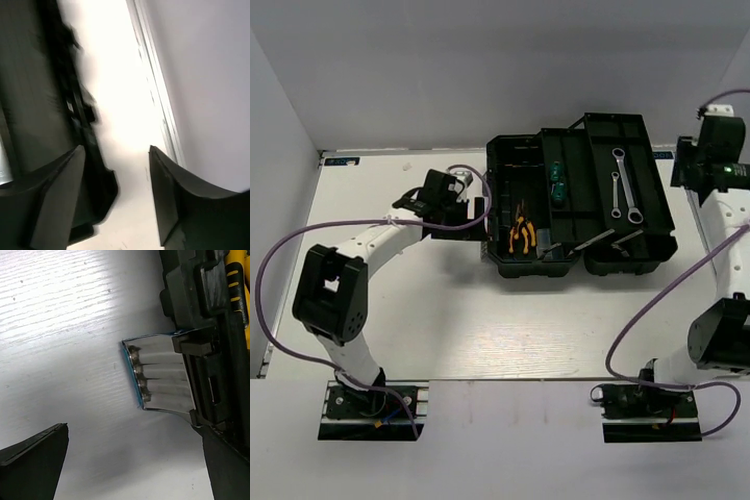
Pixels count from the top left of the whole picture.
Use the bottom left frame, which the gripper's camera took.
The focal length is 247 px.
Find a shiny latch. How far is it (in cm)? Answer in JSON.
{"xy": [160, 375], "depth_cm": 19.1}
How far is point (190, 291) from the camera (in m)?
0.12
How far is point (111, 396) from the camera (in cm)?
22.5
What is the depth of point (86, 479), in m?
0.24
